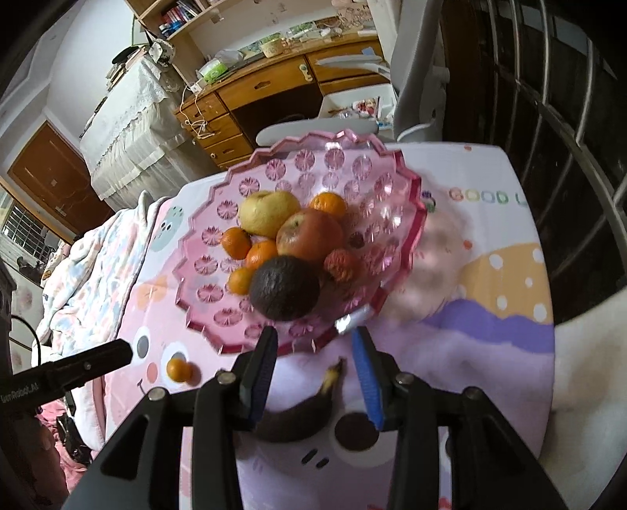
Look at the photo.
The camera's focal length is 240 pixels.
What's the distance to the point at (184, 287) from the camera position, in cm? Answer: approx. 23.3 cm
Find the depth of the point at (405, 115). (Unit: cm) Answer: approx. 37.2 cm
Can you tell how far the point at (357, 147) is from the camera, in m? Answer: approx. 0.249 m
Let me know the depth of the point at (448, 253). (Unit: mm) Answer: approx. 218 mm
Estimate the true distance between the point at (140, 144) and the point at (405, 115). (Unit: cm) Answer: approx. 156.4 cm
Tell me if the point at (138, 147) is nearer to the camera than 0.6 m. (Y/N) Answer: N
